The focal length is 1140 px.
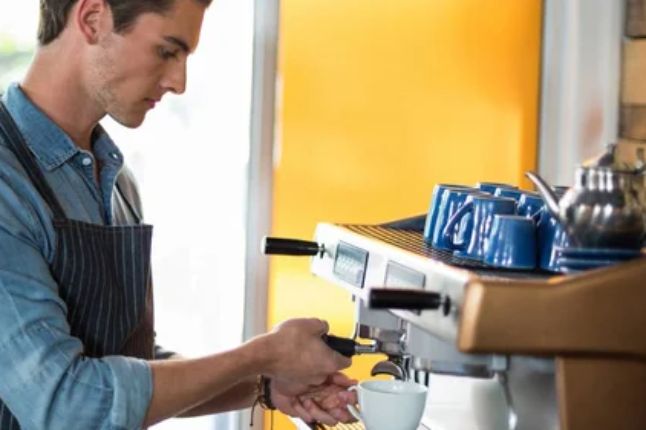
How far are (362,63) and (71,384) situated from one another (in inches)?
65.4

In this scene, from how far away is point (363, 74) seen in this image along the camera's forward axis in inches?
116

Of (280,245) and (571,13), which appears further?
(571,13)

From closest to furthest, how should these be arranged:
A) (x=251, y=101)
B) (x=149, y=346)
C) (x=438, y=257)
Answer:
(x=438, y=257) → (x=149, y=346) → (x=251, y=101)

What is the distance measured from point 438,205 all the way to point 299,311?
1286 millimetres

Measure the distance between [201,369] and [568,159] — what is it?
1.75m

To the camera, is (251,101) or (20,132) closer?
(20,132)

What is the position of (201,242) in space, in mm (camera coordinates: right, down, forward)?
(-308, 70, 2886)

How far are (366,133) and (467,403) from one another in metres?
1.37

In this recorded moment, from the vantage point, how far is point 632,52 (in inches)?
115

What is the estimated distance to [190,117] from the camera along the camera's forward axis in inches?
113

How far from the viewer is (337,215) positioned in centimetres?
294

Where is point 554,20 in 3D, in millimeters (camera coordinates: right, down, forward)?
(626, -525, 3112)

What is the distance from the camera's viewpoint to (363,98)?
2.95m

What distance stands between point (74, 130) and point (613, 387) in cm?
93

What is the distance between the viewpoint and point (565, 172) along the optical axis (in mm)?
3080

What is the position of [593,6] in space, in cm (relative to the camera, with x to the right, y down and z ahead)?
(70, -54, 300)

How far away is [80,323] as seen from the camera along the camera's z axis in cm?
164

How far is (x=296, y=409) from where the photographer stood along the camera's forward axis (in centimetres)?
182

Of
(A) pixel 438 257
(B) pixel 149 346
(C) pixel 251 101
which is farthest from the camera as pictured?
(C) pixel 251 101

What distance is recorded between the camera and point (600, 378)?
1190 millimetres

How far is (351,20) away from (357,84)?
0.17 meters

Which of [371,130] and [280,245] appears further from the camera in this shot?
[371,130]
